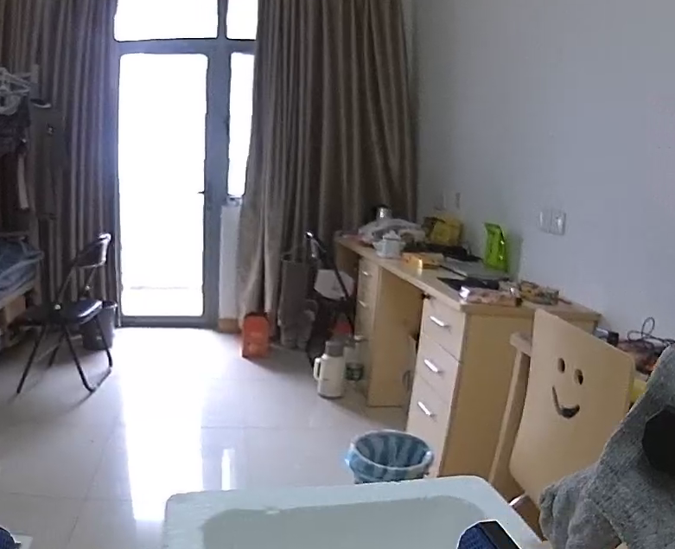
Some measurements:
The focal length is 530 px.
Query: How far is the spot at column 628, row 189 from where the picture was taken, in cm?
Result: From the viewpoint of this photo, the spot at column 628, row 189 is 161.4 cm away.
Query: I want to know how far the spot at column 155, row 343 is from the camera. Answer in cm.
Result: The spot at column 155, row 343 is at a depth of 325.5 cm.
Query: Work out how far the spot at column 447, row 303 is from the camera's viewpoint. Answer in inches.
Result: The camera is separated from the spot at column 447, row 303 by 69.7 in.
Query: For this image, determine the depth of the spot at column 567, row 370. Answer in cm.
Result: The camera is separated from the spot at column 567, row 370 by 102.1 cm.
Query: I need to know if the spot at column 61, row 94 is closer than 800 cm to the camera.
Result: Yes
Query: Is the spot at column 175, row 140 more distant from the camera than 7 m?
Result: No
